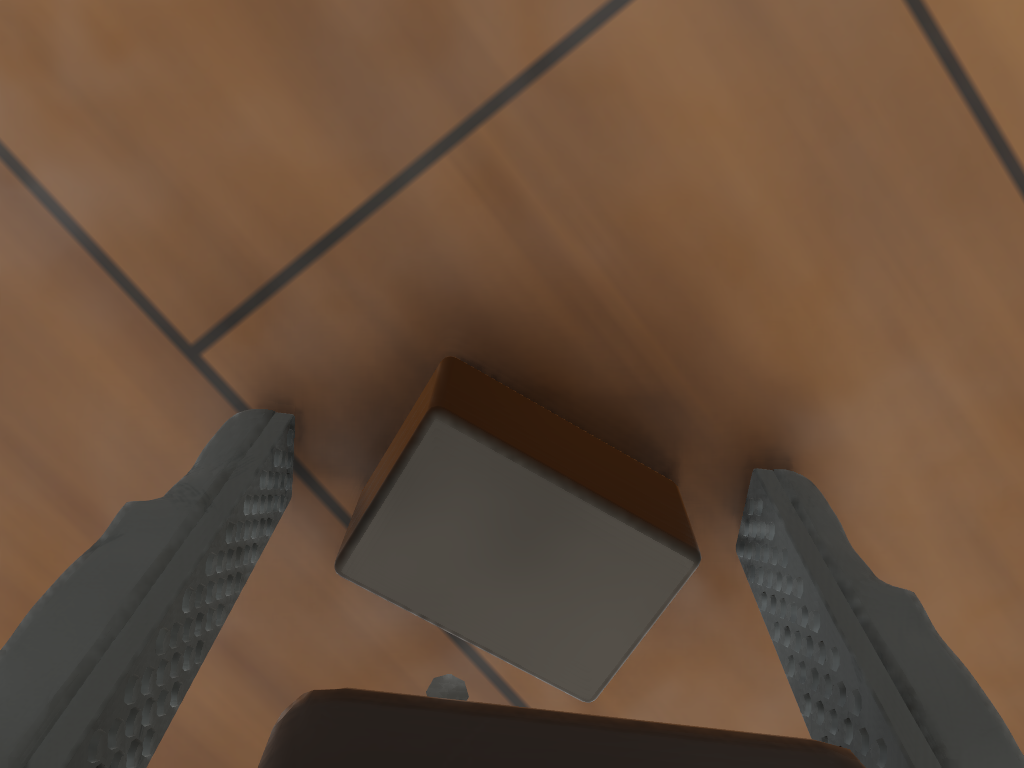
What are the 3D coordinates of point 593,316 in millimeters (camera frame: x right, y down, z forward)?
(14, -12, 163)

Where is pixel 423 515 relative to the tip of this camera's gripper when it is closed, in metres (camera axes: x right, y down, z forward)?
(-0.015, 0.003, -0.022)

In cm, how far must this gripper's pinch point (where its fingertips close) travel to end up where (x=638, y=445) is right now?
2.3

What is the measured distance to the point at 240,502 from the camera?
13.3 cm

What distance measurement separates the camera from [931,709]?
104mm

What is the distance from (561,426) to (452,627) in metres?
0.039

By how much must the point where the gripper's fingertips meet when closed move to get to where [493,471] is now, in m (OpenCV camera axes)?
(-0.004, -0.004, -0.025)

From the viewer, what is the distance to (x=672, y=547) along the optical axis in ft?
0.481

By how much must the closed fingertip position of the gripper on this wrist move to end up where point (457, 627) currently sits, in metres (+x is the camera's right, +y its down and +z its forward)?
(-0.010, 0.022, -0.016)

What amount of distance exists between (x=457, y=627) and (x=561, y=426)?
38 mm

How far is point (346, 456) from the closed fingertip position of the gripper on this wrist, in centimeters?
3.3

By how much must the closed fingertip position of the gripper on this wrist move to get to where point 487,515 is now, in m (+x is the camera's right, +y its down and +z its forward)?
(-0.005, 0.003, -0.023)

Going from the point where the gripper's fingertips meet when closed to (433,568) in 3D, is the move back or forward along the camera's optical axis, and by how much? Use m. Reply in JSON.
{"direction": "back", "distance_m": 0.019}

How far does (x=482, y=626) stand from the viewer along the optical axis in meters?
0.152

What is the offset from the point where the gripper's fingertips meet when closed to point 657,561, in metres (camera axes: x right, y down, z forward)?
(0.022, 0.010, -0.020)

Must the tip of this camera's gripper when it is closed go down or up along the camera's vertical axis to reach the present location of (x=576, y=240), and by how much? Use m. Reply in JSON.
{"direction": "up", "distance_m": 0.042}

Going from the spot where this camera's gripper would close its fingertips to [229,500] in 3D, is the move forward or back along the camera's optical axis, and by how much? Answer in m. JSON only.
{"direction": "back", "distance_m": 0.036}

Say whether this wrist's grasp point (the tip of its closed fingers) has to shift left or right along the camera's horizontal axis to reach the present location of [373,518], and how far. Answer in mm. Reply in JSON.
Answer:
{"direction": "left", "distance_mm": 23}

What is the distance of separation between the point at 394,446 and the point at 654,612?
5.1 centimetres

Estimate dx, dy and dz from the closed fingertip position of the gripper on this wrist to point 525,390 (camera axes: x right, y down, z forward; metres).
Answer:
(0.001, -0.016, 0.000)
